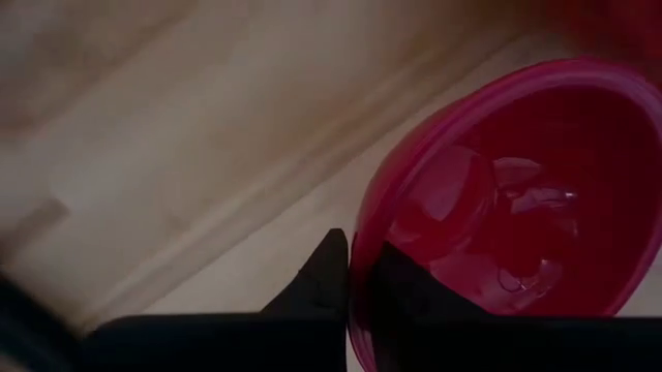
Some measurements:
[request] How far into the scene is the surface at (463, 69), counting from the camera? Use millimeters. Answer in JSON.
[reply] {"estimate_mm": 191}
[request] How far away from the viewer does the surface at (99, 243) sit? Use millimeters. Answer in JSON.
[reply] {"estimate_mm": 189}
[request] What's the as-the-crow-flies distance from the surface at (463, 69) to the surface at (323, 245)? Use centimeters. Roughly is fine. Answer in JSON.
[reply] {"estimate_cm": 15}
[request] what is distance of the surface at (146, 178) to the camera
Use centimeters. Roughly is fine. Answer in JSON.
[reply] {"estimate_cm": 18}
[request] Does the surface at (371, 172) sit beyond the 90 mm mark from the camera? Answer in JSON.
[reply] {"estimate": true}
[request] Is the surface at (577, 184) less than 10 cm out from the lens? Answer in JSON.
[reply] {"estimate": false}
